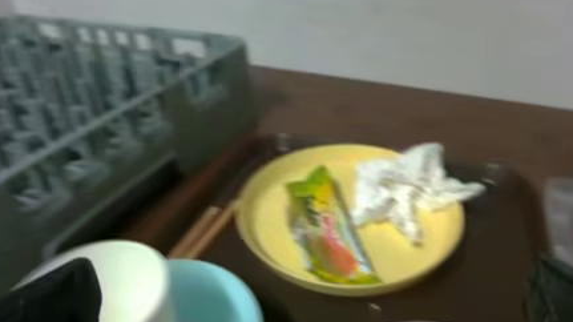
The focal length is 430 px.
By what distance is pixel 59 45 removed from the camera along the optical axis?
689 mm

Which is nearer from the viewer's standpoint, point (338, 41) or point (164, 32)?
point (164, 32)

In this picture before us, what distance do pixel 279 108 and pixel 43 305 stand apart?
1.673 feet

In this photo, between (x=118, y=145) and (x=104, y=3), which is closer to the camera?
(x=118, y=145)

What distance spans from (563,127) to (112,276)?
50.3 cm

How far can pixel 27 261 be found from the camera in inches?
12.33

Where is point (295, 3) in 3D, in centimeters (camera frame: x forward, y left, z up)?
(63.3, -1.4, 23.6)

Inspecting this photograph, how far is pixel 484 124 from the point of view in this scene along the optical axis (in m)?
0.508

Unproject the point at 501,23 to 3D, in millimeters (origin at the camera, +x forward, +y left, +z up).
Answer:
(515, -268, 171)

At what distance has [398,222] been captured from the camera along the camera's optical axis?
35.9 cm

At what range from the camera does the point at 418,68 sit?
1.953 feet

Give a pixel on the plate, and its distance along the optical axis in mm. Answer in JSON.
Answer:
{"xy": [281, 212], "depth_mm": 385}

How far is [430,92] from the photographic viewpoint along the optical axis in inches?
23.38

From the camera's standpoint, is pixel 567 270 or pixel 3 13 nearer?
pixel 567 270

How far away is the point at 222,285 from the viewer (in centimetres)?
27.0

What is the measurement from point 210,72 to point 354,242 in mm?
246

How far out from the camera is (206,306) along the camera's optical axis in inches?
10.78

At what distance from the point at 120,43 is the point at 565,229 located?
60.2cm

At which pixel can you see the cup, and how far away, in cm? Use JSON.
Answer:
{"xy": [121, 285], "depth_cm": 21.9}
